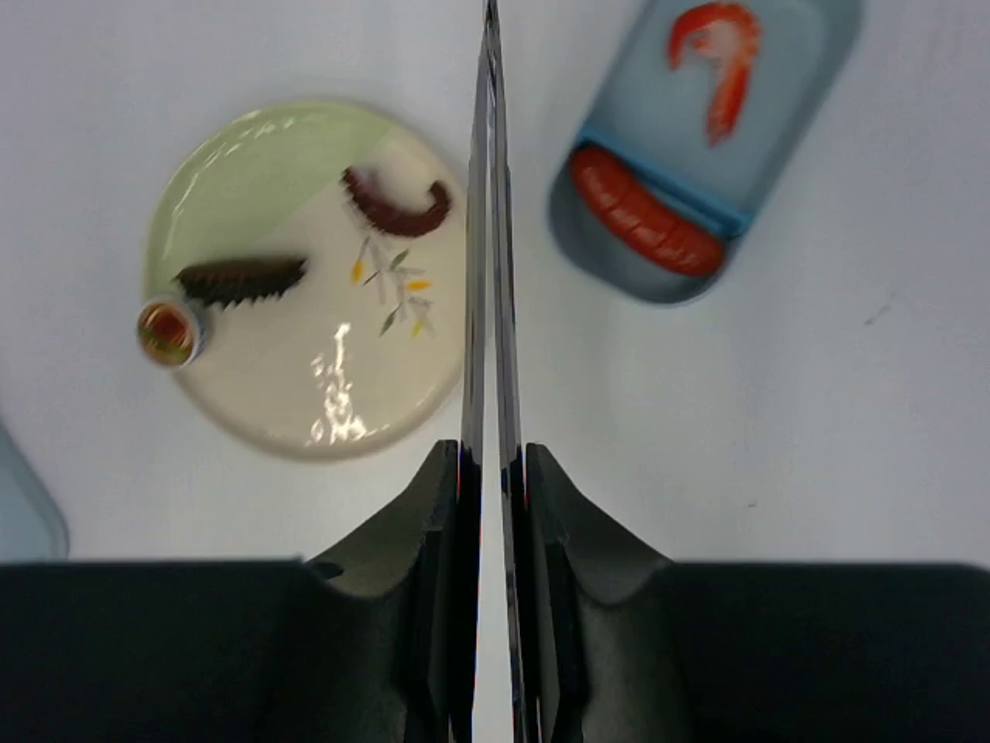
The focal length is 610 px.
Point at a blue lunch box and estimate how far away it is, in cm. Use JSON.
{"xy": [805, 93], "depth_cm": 32.3}
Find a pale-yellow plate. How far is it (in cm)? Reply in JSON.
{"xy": [293, 410], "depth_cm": 36.8}
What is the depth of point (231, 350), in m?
0.367
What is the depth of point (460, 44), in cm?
33.9
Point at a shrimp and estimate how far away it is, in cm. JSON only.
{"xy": [715, 54], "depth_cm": 31.4}
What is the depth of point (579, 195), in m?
0.329
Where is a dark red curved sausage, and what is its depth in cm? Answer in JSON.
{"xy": [406, 223], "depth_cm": 33.6}
